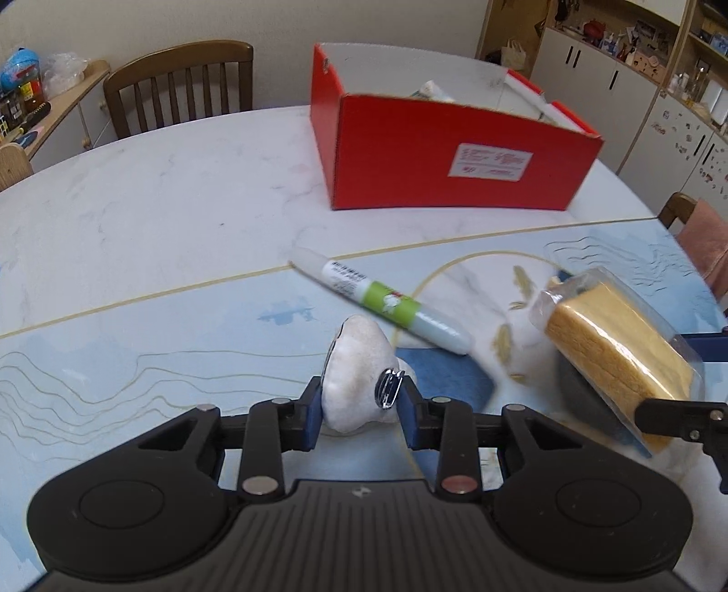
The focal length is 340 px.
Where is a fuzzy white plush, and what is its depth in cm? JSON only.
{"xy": [362, 352], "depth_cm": 14.2}
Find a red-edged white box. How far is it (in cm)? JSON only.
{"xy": [499, 146], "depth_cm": 26.0}
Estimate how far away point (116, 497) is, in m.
0.045
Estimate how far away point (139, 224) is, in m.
0.268
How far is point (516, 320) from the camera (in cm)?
24.7
